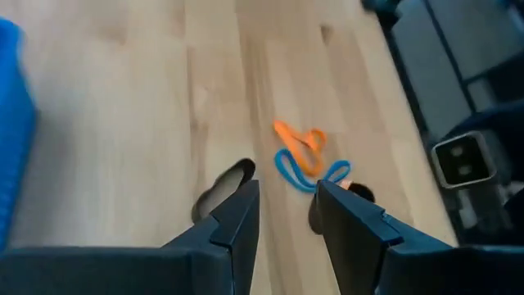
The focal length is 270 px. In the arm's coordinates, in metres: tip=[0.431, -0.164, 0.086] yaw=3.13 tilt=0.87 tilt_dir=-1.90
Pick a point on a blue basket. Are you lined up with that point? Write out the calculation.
Blue basket: pixel (17, 107)
Going straight down, the gripper lands at: (235, 231)
Error right in the picture ≈ -0.131 m
Error up in the picture ≈ 0.051 m
Picture right, in the arm's axes = (cos(yaw), sin(yaw)) = (cos(3.13), sin(3.13)) = (-1.000, 0.012)
Picture up, in the arm's axes = (-sin(yaw), cos(yaw)) = (-0.012, -1.000)
Move = error right × picture right + error up × picture up = -0.131 × (-1.000, 0.012) + 0.051 × (-0.012, -1.000) = (0.130, -0.053) m
New position = tip + move = (0.431, -0.164) + (0.130, -0.053) = (0.561, -0.217) m
Length of the move = √(0.130² + (-0.053)²) = 0.140 m
Lined up (within 0.02 m)? 0.140 ≥ 0.02, so no
